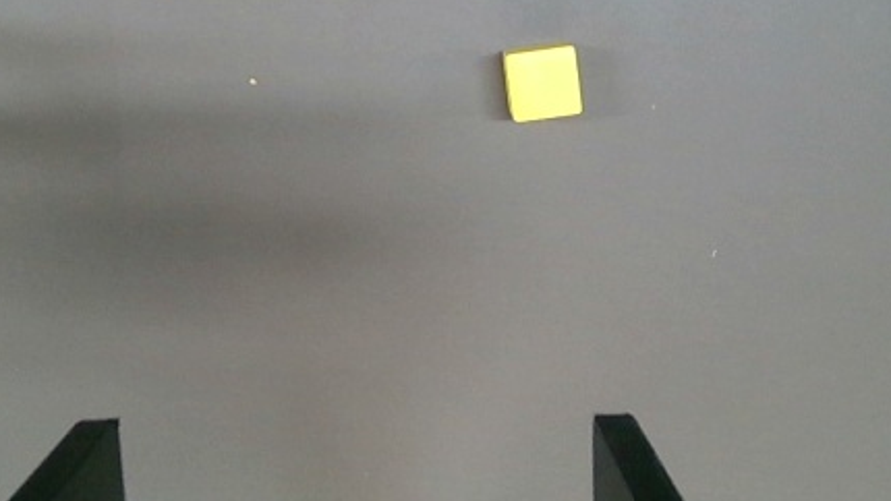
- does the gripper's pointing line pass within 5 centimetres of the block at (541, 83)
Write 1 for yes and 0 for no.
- 0
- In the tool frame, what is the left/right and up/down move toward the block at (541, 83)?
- right: 0.107 metres / up: 0.052 metres
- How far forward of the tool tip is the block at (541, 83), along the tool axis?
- ~0.415 metres
